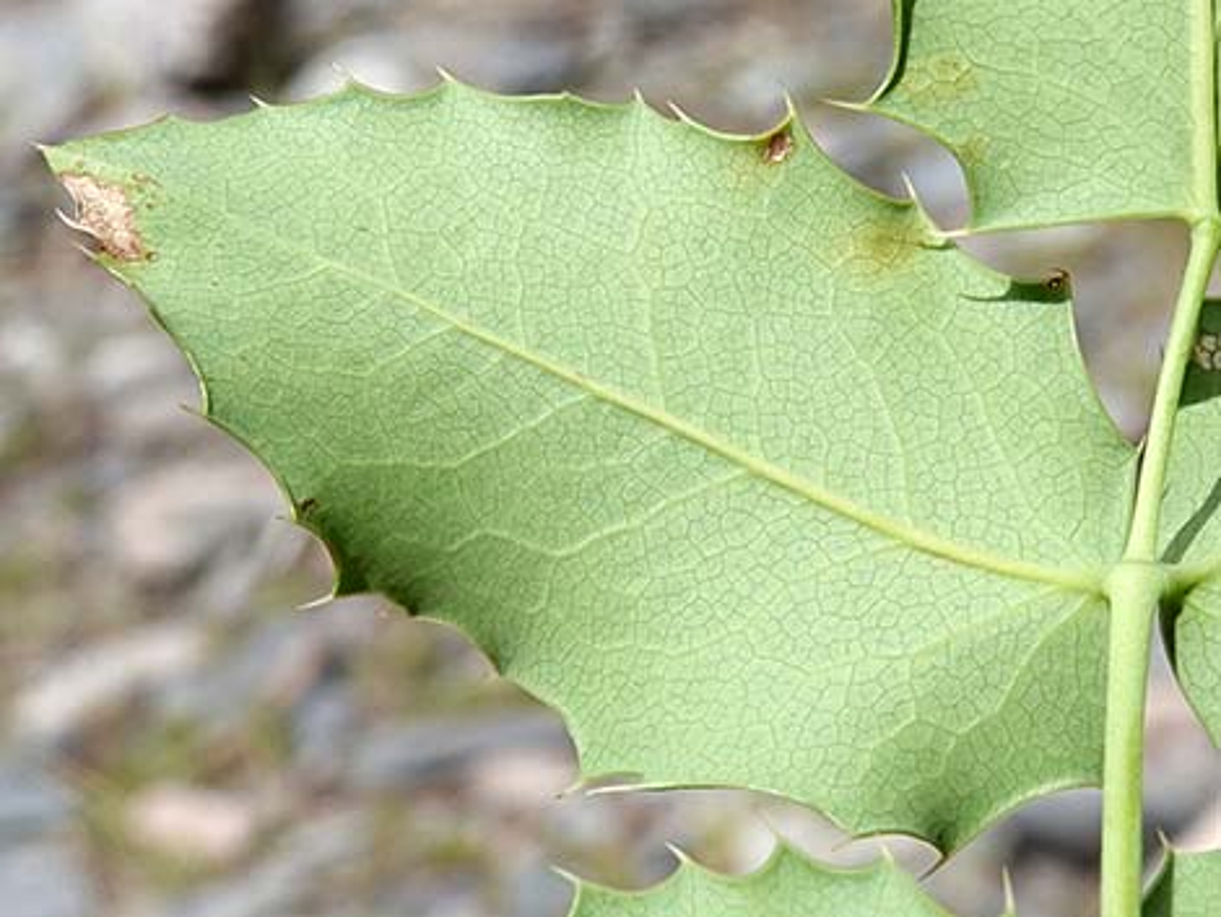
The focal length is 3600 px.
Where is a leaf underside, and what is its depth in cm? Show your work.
Pixel: (658, 435)
Edge pixels: (66, 146), (1102, 676)
Span in the image = √((1102 - 66)² + (676 - 146)²) = 1164 px
Physical span ≈ 5.9 cm
Distance from the camera = focal length × physical span / span in the image = 3600 × 5.9 / 1164 = 18.2 cm
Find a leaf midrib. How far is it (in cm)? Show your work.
Pixel: (671, 424)
Edge pixels: (79, 159), (1100, 588)
Span in the image = √((1100 - 79)² + (588 - 159)²) = 1107 px
Physical span ≈ 5.7 cm
Distance from the camera = focal length × physical span / span in the image = 3600 × 5.7 / 1107 = 18.5 cm
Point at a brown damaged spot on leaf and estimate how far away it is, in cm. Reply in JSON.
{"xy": [105, 216], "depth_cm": 17.8}
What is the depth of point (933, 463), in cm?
18.5
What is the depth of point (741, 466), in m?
0.18
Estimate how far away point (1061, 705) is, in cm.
18.3
